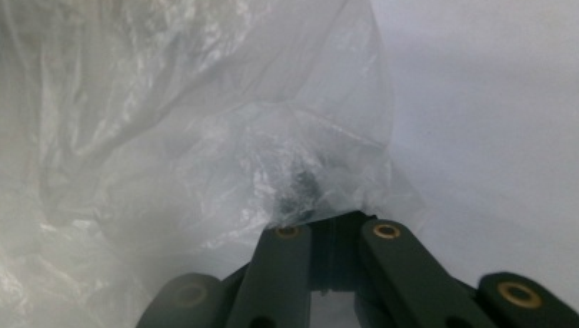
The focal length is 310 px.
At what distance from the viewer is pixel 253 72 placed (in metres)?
0.151

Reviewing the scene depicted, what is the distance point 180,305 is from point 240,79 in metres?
0.119

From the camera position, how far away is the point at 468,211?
12.7 centimetres

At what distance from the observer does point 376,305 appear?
67mm

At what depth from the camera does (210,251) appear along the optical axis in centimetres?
13.1

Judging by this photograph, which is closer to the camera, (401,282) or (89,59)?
(401,282)

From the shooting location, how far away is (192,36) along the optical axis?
165 millimetres

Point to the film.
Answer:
(166, 133)

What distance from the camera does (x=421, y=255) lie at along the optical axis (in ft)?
0.210

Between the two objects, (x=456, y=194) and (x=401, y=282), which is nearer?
(x=401, y=282)

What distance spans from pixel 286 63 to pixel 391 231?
98 mm

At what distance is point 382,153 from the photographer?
122 mm

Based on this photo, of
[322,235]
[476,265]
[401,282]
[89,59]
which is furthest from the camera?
[89,59]

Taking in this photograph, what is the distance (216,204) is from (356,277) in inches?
2.85

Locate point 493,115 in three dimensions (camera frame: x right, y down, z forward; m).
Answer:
(0.080, -0.019, 0.121)

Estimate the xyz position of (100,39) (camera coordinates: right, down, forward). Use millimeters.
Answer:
(-110, -73, 180)

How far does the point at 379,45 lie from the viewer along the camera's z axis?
12.9 cm

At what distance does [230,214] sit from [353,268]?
0.063 m
